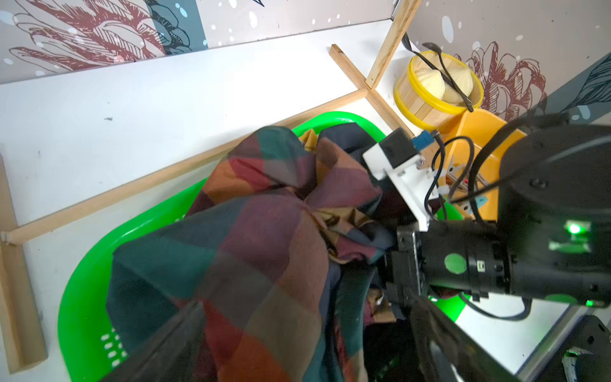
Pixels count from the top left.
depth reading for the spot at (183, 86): 40 cm
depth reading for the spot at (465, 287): 17 cm
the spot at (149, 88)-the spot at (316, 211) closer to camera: the spot at (316, 211)
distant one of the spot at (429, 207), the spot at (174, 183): the spot at (174, 183)
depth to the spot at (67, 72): 40 cm
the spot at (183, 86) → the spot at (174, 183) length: 19 cm
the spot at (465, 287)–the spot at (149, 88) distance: 52 cm
